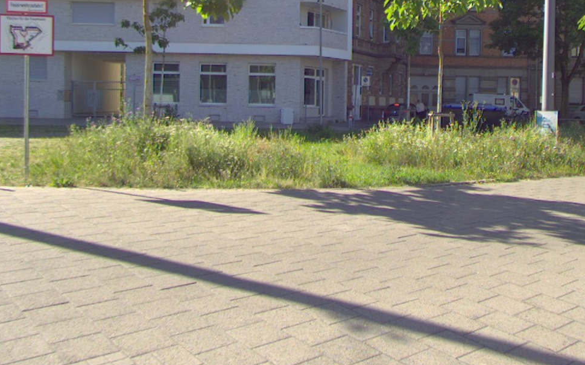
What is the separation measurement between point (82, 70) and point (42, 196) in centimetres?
3178

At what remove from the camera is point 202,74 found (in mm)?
37726

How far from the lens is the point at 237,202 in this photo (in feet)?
25.1

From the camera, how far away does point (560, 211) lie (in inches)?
306

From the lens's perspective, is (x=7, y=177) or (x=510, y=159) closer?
(x=7, y=177)

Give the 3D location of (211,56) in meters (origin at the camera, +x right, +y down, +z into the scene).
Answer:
(-4.61, -6.96, 34.23)

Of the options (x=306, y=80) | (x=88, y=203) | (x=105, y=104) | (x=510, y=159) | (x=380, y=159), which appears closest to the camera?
(x=88, y=203)

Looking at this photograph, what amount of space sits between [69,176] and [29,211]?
2769 mm

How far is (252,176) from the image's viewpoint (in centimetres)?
966

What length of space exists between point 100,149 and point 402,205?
608 cm

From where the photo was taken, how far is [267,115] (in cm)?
3454

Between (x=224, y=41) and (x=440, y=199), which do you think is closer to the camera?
(x=440, y=199)

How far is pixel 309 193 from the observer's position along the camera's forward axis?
8.52 m

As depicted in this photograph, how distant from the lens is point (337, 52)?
3514cm

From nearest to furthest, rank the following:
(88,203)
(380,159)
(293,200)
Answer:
(88,203) → (293,200) → (380,159)

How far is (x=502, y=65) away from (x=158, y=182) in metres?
44.7

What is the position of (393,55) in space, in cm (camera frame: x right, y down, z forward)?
(718, -864, 4148)

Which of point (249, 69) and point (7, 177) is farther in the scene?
point (249, 69)

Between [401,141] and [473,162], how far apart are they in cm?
162

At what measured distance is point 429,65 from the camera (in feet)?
159

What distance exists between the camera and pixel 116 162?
32.2 ft

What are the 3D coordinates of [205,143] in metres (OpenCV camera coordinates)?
(-1.56, -0.70, 10.91)

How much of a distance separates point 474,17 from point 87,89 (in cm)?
3072
